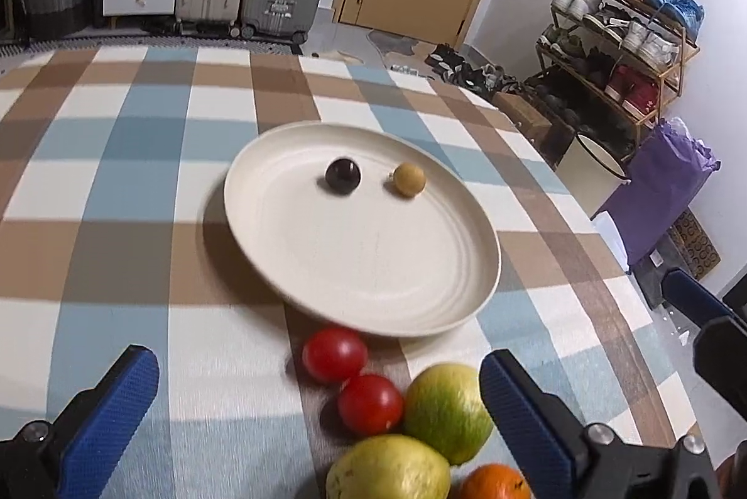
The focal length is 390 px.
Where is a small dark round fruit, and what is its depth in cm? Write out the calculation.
Location: (342, 175)
Edges: (329, 189), (356, 163)
Size in pixels = √((356 − 329)² + (189 − 163)²) = 37 px
Physical size ≈ 3.3 cm
Distance from the camera = focal length × physical size ÷ size in pixels = 390 × 3.3 ÷ 37 = 34.8 cm
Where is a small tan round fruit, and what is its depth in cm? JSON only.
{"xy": [408, 179], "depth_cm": 34.8}
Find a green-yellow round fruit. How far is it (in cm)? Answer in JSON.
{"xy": [448, 413], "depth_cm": 17.4}
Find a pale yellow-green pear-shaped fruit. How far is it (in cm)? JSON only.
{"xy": [388, 487], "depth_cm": 13.8}
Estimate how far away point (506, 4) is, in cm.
216.8
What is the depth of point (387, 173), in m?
0.373
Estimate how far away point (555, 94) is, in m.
1.654
